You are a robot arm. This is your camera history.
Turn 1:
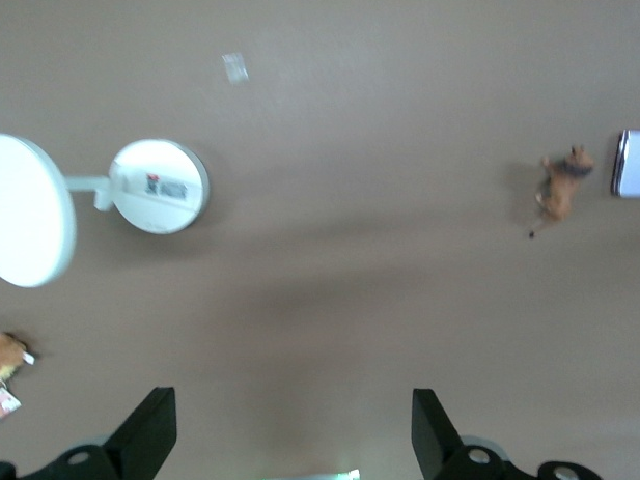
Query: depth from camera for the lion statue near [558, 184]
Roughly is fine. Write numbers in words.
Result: twenty-one inches
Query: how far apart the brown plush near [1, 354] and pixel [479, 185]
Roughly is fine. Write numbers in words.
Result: twenty-eight inches
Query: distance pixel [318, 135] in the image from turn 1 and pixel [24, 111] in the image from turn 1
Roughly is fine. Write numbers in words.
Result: fifteen inches
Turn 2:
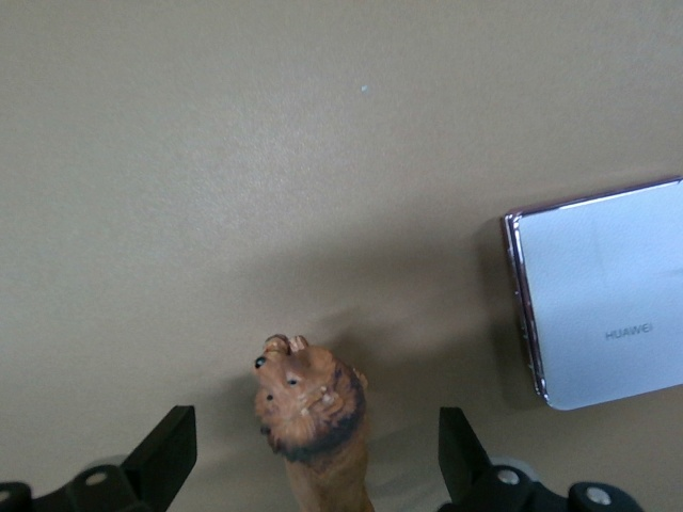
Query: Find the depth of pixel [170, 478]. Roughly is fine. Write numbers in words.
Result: five inches
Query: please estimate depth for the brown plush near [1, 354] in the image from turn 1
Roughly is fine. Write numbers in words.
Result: twenty-two inches
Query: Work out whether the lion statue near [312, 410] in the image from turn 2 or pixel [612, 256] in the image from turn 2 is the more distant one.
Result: pixel [612, 256] in the image from turn 2
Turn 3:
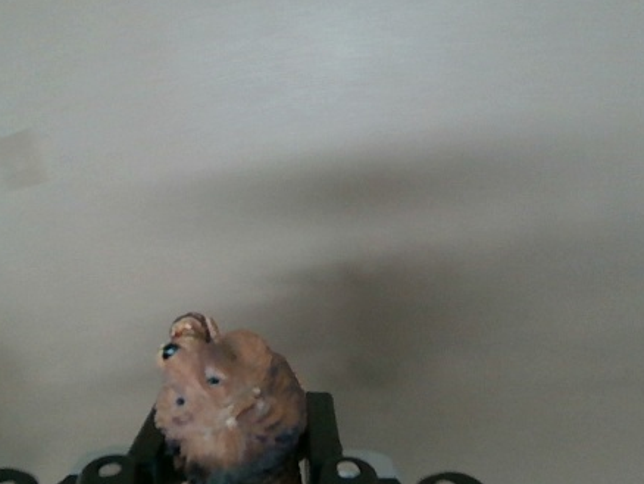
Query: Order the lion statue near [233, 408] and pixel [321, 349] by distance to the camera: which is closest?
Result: the lion statue near [233, 408]
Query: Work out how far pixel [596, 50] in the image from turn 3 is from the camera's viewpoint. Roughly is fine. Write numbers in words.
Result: eleven inches
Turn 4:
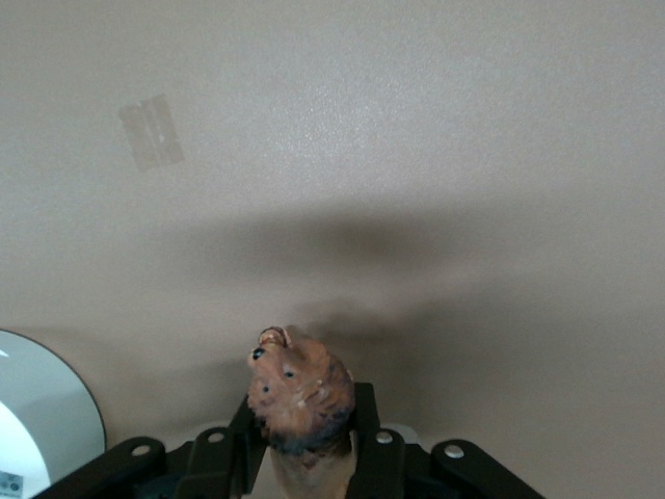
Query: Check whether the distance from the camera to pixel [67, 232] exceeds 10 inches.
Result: no
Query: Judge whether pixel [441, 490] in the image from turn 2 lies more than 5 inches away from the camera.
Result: yes
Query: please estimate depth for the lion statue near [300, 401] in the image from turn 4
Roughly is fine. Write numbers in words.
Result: five inches
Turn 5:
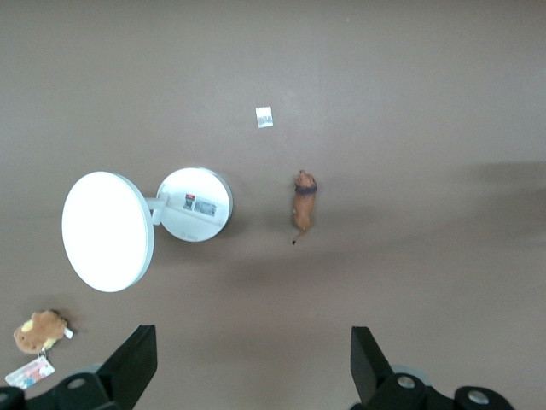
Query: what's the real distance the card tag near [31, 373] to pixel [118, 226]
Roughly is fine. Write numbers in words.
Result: twenty inches
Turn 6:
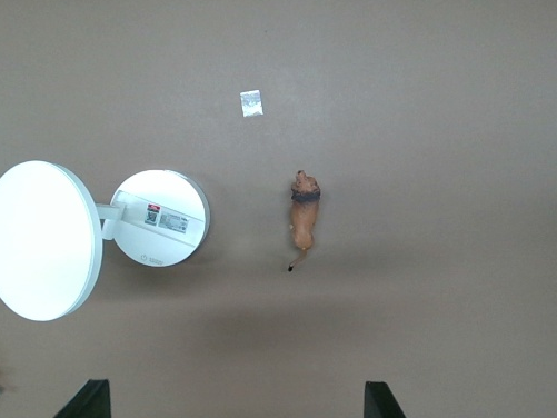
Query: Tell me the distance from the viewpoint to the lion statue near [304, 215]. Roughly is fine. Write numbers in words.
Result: nineteen inches
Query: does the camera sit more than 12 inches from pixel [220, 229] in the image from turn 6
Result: yes
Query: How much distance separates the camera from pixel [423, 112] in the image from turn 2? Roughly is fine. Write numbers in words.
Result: seven inches
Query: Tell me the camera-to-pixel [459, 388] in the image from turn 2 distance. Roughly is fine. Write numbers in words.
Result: eight inches
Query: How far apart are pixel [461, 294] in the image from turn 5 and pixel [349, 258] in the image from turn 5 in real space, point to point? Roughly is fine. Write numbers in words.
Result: eight inches
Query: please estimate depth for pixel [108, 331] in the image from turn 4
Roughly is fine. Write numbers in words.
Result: eight inches
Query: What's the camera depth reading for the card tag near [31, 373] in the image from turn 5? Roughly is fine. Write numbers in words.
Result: twenty-four inches
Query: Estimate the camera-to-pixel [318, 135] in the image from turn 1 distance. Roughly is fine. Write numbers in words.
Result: twenty-one inches
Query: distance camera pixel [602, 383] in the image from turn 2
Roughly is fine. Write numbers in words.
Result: seven inches
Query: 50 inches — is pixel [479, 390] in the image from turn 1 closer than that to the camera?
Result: yes
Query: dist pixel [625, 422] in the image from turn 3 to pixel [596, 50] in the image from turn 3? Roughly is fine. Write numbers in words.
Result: eight inches
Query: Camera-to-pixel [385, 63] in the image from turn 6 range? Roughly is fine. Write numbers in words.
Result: twenty-one inches
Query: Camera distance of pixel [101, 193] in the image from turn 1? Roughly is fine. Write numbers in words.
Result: seventeen inches
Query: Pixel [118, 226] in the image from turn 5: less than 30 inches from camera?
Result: yes
